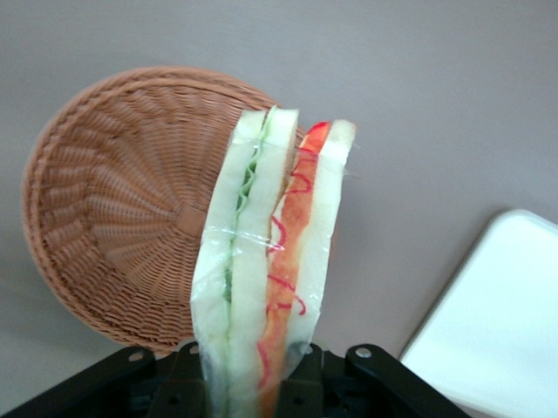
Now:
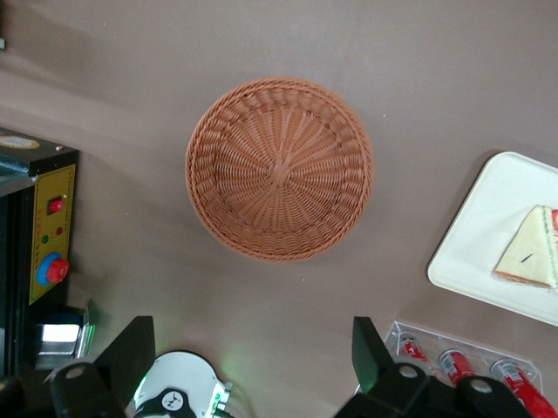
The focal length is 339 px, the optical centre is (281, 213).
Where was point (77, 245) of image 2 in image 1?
out of view
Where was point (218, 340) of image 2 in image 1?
out of view
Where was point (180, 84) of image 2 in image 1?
[26, 63]
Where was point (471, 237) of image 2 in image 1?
[460, 320]
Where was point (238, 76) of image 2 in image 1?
[128, 61]
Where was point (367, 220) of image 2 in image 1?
hidden
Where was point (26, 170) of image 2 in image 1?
out of view
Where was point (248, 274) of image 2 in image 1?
hidden
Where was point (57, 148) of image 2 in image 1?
out of view
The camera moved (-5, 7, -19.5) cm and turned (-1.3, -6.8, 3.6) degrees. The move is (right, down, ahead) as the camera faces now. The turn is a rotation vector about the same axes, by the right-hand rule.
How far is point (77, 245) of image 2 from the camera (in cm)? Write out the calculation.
Same point in image 1: out of view, so can't triangulate
Estimated depth ≈ 64.2 cm
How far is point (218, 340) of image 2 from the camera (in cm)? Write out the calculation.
Same point in image 1: out of view, so can't triangulate
Estimated depth ≈ 70.3 cm
